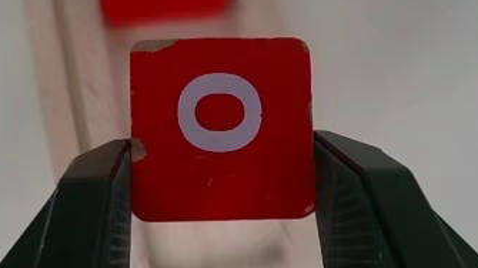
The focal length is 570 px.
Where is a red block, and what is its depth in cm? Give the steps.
Pixel: (221, 107)
Edges: (131, 131), (311, 127)
Span in pixels = √((311 − 131)² + (131 − 127)²) = 180 px
Actual span ≈ 3.1 cm
Depth = focal length × actual span / span in pixels = 570 × 3.1 / 180 = 9.8 cm
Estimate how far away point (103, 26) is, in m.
0.137
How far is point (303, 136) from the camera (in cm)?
9.7
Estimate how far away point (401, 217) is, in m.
0.068
